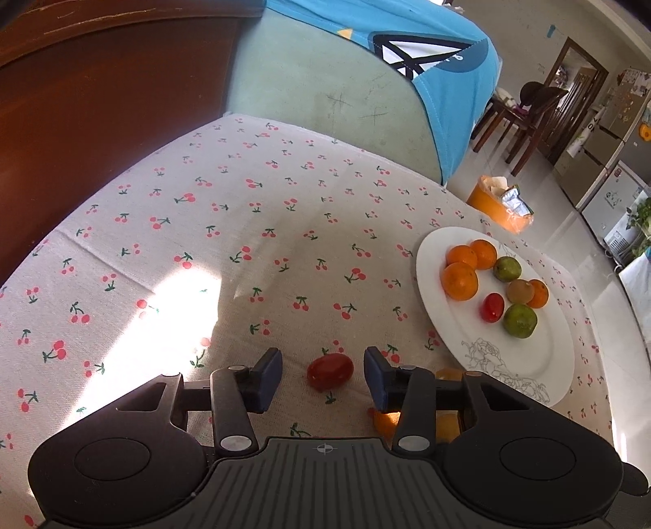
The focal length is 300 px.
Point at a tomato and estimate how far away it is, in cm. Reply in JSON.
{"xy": [330, 370], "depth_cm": 16.2}
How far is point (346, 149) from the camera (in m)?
0.359
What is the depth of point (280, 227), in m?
0.241
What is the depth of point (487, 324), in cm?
23.8
